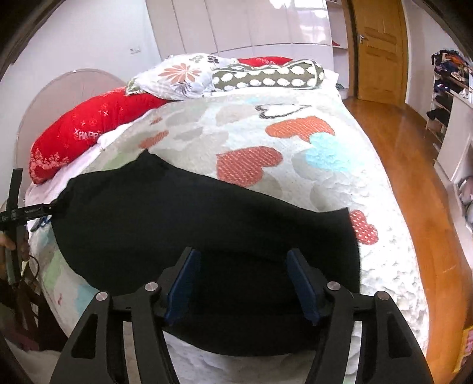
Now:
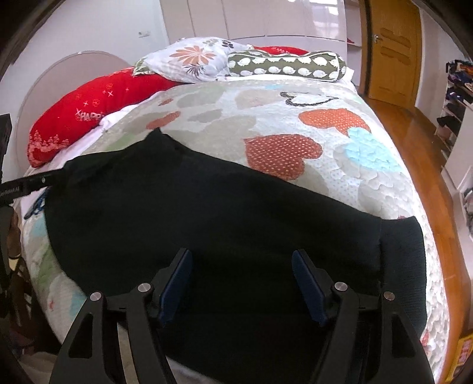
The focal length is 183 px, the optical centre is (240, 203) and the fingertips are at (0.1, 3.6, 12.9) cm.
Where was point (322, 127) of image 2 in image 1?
[285, 137]
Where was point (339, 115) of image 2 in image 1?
[305, 123]
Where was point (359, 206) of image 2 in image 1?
[309, 203]
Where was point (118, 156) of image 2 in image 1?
[114, 175]
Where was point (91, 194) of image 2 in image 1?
[92, 208]
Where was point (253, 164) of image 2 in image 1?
[220, 176]
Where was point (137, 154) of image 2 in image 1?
[129, 172]
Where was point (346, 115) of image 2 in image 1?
[311, 122]
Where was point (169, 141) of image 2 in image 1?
[155, 160]
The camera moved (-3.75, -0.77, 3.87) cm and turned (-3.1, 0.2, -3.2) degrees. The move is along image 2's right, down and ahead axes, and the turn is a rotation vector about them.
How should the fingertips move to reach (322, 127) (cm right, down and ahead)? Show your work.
In image 1: (285, 137)
Lens distortion: too large to triangulate
Depth by eye ≈ 21.5 cm
Right of the camera ≈ 11.1 cm
Down from the camera ≈ -10.4 cm
From the fingertips = (right, down, depth) - fingertips = (11.1, -10.4, 21.5) - (0.1, 3.6, 12.9) = (11.0, -14.0, 8.6) cm
Between the fingers? no
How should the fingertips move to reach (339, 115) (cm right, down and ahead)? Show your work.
In image 1: (305, 123)
Lens distortion: too large to triangulate
Depth by eye ≈ 23.2 cm
Right of the camera ≈ 15.6 cm
Down from the camera ≈ -13.9 cm
From the fingertips = (right, down, depth) - fingertips = (15.6, -13.9, 23.2) - (0.1, 3.6, 12.9) = (15.5, -17.5, 10.3) cm
Between the fingers? no
